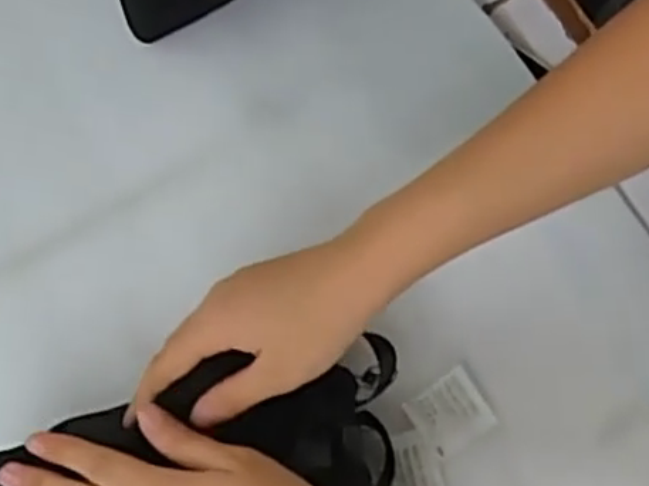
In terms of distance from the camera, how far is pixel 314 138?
0.579 meters

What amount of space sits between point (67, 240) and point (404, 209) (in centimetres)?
25.5

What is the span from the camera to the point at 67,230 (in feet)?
1.920

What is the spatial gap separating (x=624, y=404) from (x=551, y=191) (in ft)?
0.626

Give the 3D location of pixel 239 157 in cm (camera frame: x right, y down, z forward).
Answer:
(-5.6, -5.7, 58.0)

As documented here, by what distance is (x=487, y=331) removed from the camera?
1.787 ft

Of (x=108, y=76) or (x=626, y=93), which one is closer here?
(x=626, y=93)

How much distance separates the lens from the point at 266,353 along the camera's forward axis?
0.447 meters

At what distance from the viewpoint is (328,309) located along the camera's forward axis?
441 mm

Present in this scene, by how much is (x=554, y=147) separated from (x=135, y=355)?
30.7cm

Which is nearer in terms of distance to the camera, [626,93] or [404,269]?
[626,93]

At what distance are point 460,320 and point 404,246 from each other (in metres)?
0.125

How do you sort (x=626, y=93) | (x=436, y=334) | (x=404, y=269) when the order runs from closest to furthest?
1. (x=626, y=93)
2. (x=404, y=269)
3. (x=436, y=334)

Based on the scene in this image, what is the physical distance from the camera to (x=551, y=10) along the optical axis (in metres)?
0.591

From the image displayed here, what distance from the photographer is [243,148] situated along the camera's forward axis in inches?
22.79

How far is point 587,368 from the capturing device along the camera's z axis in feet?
1.803

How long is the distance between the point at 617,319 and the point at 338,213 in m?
0.187

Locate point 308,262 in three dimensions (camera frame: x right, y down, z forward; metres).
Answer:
(-0.008, 0.009, 0.456)

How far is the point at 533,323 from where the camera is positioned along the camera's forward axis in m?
0.547

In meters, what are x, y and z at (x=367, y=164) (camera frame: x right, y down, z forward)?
(0.028, -0.053, 0.580)

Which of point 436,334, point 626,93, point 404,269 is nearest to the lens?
point 626,93

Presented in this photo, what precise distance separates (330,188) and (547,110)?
0.203 meters
